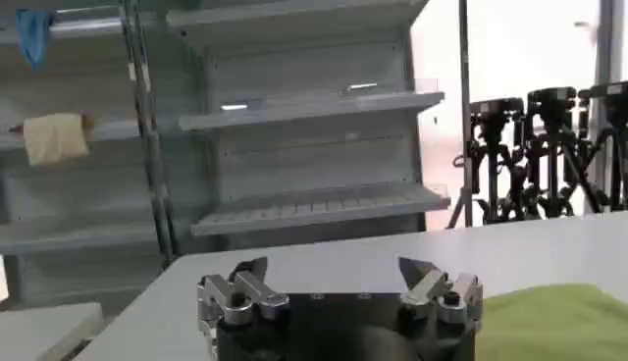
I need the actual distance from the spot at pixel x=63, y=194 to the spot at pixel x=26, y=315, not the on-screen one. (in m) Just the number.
1.24
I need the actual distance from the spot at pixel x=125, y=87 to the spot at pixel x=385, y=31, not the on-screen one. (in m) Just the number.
1.17
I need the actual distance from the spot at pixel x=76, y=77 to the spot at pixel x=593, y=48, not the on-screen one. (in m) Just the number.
2.48
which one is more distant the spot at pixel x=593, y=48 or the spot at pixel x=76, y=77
spot at pixel x=593, y=48
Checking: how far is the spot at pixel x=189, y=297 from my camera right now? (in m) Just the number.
0.47
